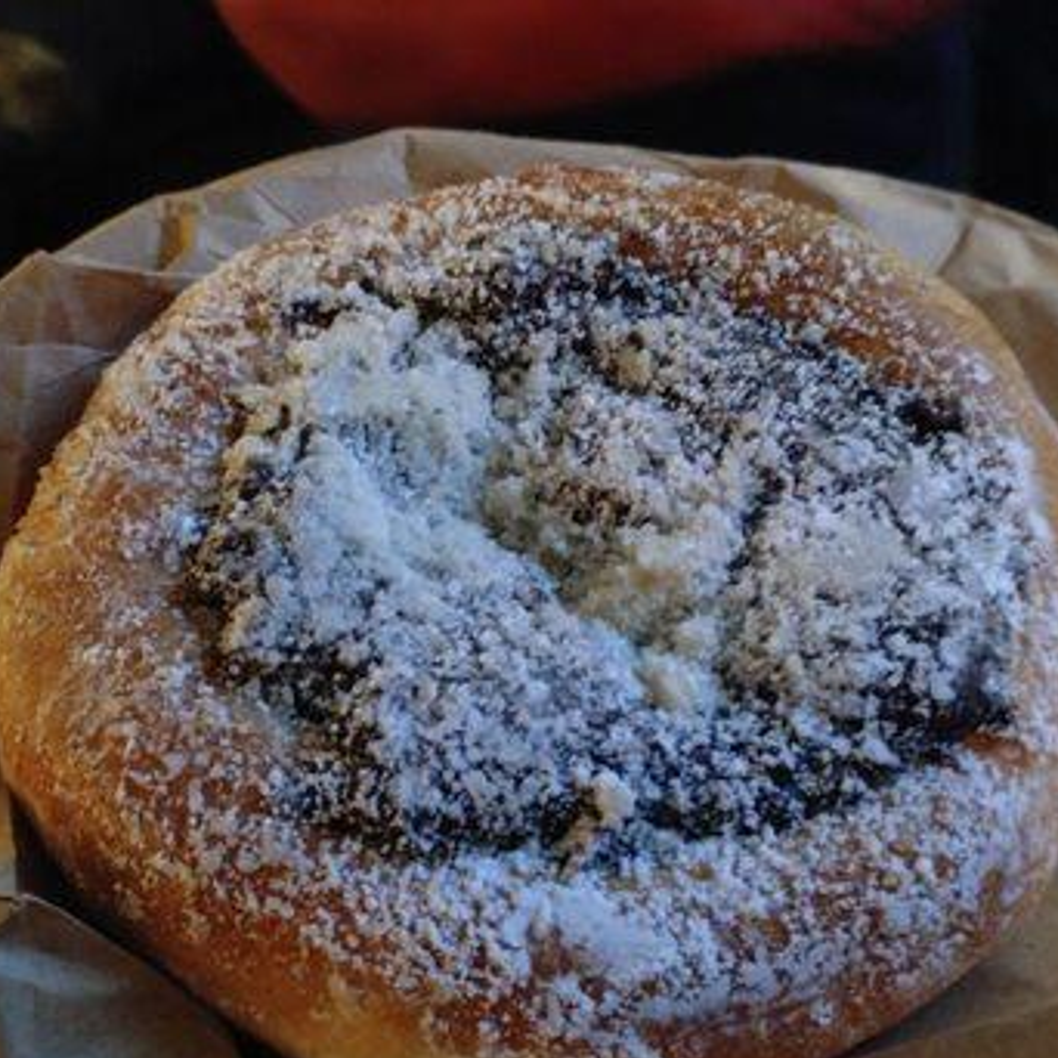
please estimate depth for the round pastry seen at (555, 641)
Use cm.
Roughly 26.3 cm
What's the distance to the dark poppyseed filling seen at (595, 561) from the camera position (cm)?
Roughly 27.2 cm
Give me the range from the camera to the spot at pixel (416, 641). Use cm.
Roughly 26.2 cm
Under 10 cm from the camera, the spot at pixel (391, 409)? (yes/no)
No
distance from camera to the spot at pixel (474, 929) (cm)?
Roughly 24.8 cm
